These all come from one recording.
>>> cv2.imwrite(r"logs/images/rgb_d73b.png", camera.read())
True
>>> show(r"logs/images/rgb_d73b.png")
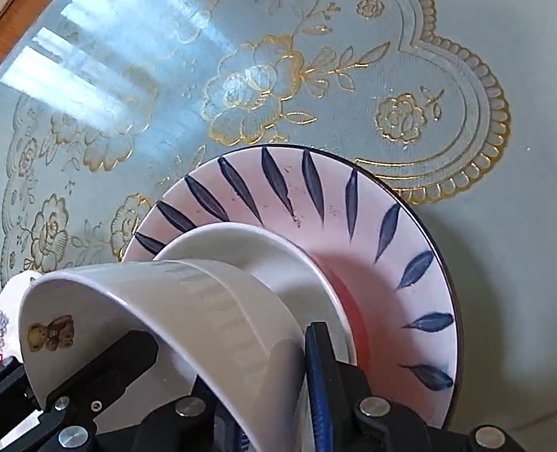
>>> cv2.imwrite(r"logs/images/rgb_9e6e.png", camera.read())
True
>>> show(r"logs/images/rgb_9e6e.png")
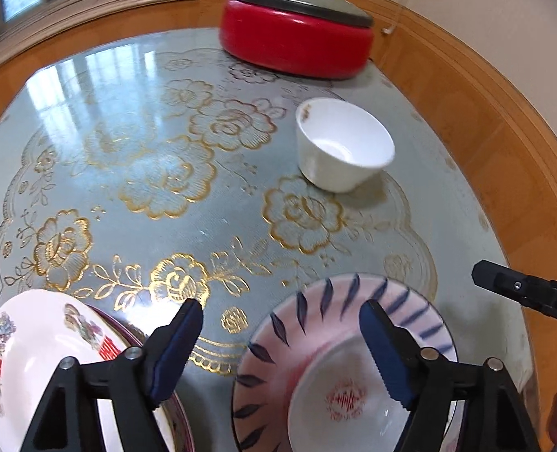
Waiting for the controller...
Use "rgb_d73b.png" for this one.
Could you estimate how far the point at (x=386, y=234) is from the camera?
The camera is 15.6 cm from the point at (x=386, y=234).

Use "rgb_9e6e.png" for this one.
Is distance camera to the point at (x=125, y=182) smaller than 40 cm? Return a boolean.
True

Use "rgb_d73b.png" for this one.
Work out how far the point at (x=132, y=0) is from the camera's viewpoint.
Around 41.7 cm.

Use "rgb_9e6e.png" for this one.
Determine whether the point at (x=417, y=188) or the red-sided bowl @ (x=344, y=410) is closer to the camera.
The red-sided bowl @ (x=344, y=410), by the look of it.

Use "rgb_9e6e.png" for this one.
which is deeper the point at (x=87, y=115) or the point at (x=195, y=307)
That's the point at (x=87, y=115).

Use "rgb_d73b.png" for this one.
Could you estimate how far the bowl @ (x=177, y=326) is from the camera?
About 8.8 cm from the camera.

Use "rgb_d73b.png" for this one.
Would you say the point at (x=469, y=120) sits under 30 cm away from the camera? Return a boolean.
True

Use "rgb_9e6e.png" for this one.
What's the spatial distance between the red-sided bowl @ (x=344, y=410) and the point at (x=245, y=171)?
approx 25.7 cm

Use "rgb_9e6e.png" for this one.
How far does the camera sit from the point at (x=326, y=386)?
It's roughly 16.6 cm from the lens.

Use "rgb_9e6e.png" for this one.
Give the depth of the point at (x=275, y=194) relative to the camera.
Roughly 26.7 cm.

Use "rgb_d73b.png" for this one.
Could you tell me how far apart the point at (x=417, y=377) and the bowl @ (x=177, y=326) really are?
The distance is about 10.3 cm.

